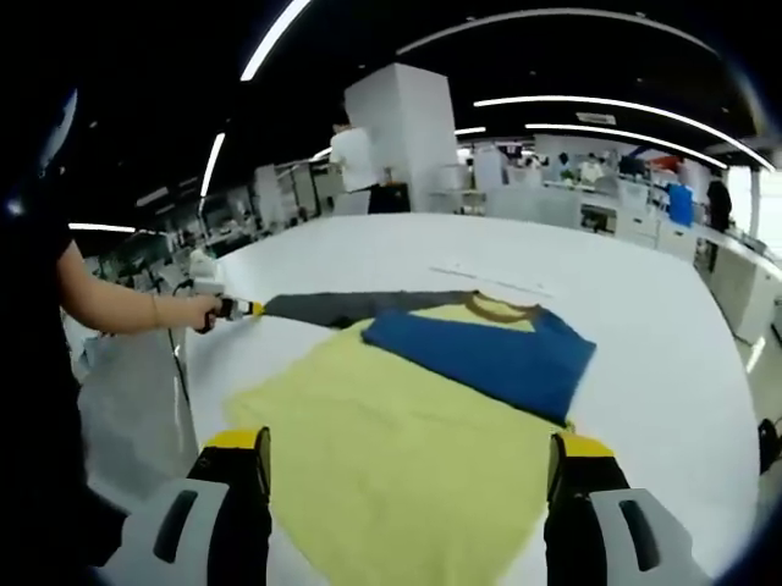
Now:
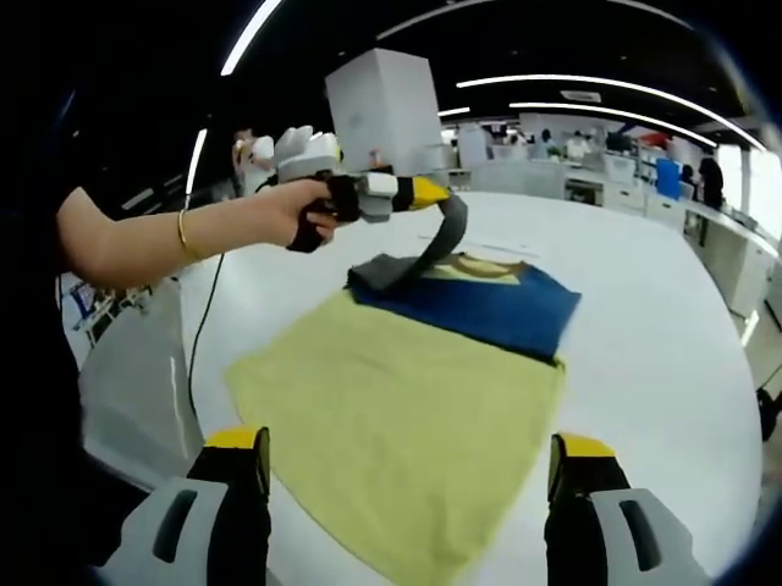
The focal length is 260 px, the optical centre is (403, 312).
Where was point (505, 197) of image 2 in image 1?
[520, 225]
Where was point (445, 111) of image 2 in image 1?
[461, 130]
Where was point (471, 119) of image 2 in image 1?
[486, 138]
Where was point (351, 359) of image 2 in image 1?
[355, 406]
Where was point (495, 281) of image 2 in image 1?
[509, 327]
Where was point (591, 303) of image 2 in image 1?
[605, 353]
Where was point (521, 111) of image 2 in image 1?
[536, 132]
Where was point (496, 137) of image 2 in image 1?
[511, 158]
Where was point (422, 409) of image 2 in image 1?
[425, 468]
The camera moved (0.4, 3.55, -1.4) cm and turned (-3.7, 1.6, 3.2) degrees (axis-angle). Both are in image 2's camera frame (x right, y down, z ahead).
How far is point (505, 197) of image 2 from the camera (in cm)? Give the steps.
In image 1: (520, 225)
Lens distortion: too large to triangulate
Estimated depth ≈ 84.1 cm
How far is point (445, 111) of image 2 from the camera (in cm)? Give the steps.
In image 1: (461, 130)
Lens distortion: too large to triangulate
Estimated depth ≈ 439.4 cm
